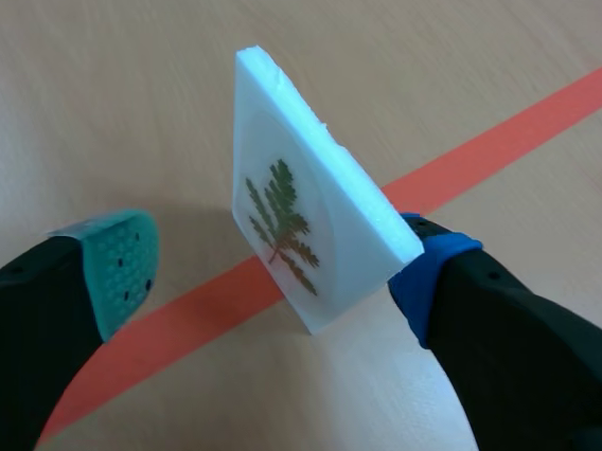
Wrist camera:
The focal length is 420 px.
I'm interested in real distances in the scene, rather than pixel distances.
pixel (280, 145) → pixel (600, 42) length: 27.3 cm.
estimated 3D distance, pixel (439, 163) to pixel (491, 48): 9.2 cm.
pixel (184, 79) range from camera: 19.4 cm.
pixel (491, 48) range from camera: 23.4 cm.
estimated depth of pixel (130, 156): 17.6 cm.
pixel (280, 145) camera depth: 8.5 cm.
